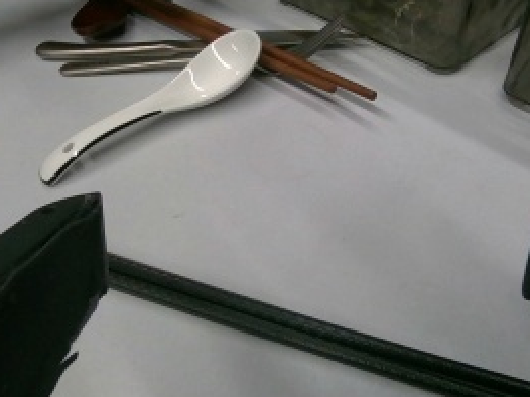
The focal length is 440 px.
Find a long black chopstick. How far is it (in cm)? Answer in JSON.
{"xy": [488, 389], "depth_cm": 12.6}
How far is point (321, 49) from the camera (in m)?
0.264
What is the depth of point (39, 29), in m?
0.351
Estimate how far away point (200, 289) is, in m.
0.163
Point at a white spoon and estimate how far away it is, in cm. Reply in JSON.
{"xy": [218, 69], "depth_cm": 23.7}
